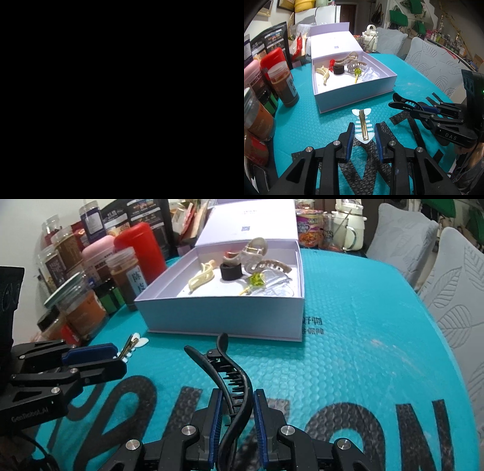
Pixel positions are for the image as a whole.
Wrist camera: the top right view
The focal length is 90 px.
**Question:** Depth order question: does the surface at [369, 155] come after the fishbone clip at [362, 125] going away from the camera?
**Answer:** Yes.

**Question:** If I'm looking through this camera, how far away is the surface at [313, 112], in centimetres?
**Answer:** 20.0

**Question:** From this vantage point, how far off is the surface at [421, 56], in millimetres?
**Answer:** 463

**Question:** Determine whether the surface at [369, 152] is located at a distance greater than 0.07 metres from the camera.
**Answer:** Yes.

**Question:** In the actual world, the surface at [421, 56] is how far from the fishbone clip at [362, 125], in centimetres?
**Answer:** 60.2

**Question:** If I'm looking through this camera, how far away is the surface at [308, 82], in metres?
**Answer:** 0.279

